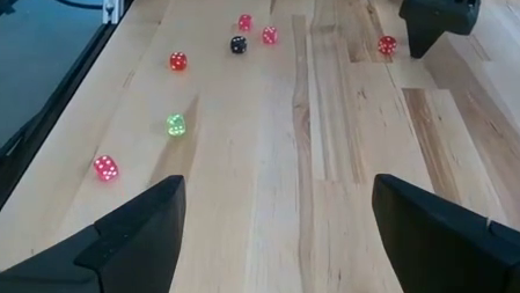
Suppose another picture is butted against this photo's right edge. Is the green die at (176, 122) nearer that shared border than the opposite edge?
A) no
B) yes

A) no

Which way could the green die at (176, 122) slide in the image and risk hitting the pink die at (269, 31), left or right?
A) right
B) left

A) right

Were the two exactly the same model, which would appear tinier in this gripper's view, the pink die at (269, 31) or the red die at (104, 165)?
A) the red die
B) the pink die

B) the pink die

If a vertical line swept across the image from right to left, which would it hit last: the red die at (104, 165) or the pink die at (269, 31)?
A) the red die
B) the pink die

A) the red die

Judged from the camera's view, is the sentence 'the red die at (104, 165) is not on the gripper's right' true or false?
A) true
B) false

A) true

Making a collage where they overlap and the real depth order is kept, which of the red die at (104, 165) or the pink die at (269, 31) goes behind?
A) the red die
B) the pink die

B) the pink die

